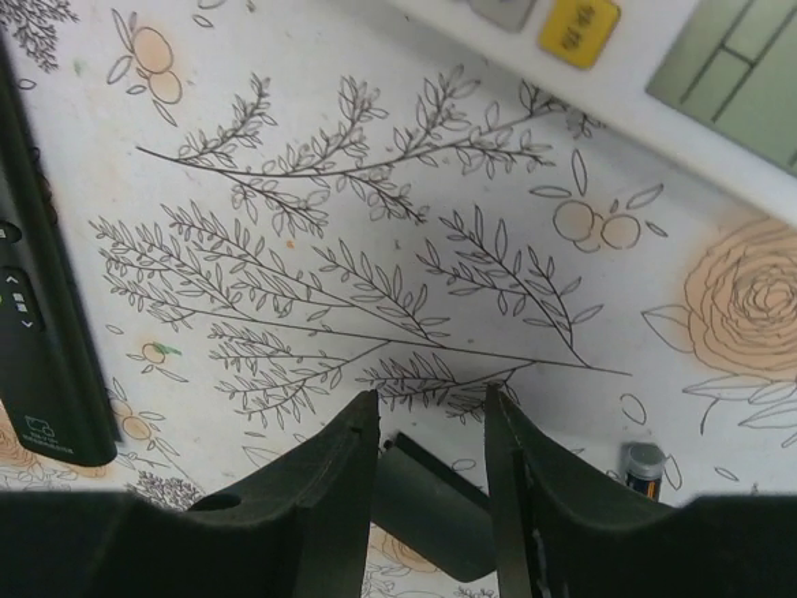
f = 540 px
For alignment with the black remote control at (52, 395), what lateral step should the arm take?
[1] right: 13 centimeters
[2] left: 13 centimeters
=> 2
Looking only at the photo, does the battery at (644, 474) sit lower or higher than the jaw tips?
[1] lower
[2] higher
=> 1
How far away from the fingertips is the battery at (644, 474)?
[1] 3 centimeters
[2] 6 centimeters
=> 2
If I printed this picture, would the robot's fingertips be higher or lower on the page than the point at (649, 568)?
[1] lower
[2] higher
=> 2
